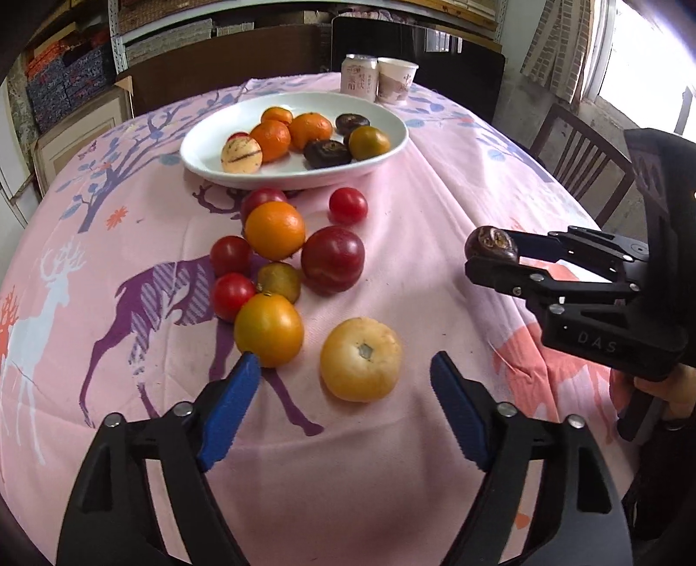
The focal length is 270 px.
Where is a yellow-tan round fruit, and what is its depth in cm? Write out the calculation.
Position in the image: (361, 352)
Edges: (353, 401), (368, 318)
Size in the image = sqrt((368 - 353)^2 + (401 - 318)^2) = 84 px
Actual size ≈ 4.1 cm
Distance = focal length * actual size / size in the image = 270 * 4.1 / 84 = 13.2 cm
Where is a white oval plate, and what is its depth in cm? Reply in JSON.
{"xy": [201, 146], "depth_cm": 24.6}
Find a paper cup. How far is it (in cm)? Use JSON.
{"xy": [397, 73], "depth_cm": 33.9}
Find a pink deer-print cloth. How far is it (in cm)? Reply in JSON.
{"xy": [349, 466], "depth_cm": 11.4}
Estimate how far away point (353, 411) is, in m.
0.132
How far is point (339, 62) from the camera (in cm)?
81.3
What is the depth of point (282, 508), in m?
0.098
